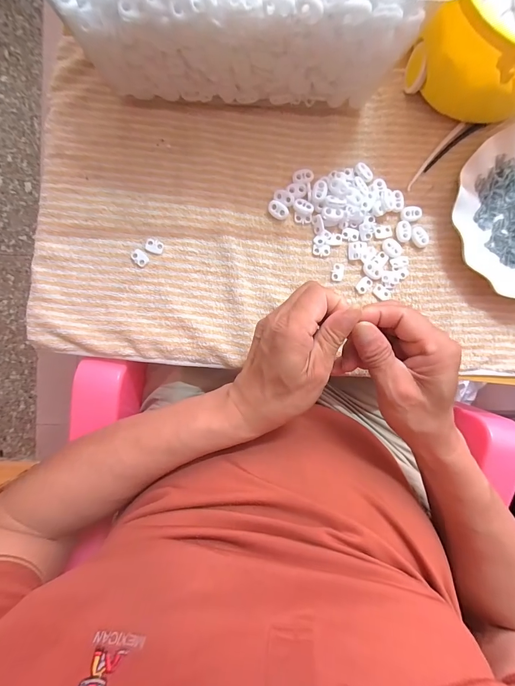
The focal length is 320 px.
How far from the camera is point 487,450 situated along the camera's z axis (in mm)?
388

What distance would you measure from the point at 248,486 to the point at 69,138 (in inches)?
14.75

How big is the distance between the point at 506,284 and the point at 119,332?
1.326ft

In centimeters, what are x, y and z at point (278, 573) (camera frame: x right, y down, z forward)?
(1.4, 15.1, 20.9)

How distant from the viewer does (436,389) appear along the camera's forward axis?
23.4 centimetres

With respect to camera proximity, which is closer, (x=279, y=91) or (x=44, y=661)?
(x=44, y=661)

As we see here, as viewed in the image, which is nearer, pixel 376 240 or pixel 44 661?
pixel 44 661

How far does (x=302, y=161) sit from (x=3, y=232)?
840mm

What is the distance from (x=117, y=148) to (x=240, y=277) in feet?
0.604

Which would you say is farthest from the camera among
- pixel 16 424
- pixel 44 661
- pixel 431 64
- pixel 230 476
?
pixel 16 424

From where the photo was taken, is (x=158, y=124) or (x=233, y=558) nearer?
(x=233, y=558)

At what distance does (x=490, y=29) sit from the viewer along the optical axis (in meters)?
0.246

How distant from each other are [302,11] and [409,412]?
294 mm

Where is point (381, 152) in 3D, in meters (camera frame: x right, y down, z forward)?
(0.133, -0.205, 0.344)

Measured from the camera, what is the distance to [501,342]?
1.146 ft

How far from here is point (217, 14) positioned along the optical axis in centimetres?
22.9

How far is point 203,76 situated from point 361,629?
0.436 m

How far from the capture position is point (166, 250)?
331mm

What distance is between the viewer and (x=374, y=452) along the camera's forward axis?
298 millimetres

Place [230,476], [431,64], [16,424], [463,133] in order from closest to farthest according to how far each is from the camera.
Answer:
[230,476], [431,64], [463,133], [16,424]

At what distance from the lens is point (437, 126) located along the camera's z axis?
0.349 meters

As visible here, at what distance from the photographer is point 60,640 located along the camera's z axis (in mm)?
171

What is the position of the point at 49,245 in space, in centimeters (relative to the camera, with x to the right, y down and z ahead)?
(-21.2, -10.0, 32.5)
